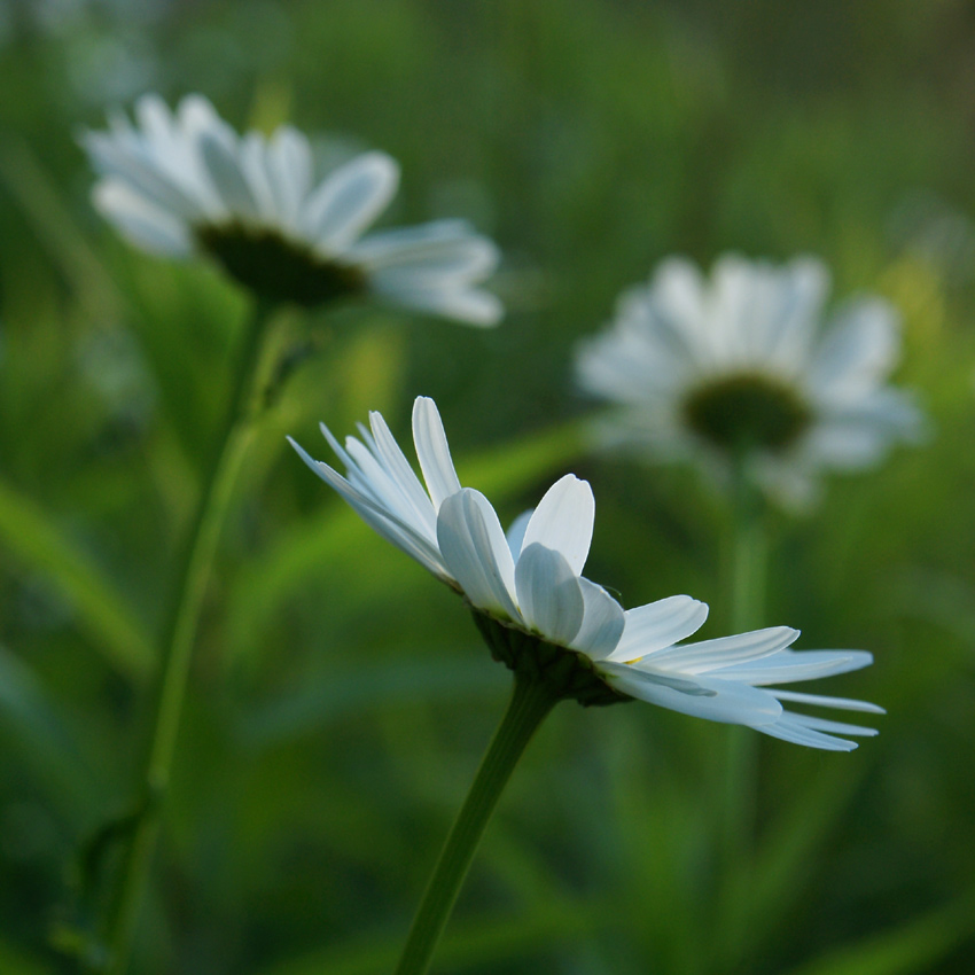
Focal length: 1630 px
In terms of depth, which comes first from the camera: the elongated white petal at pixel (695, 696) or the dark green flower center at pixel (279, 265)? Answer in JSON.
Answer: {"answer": "elongated white petal"}
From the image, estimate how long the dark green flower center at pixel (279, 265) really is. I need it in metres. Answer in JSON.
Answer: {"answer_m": 0.019}
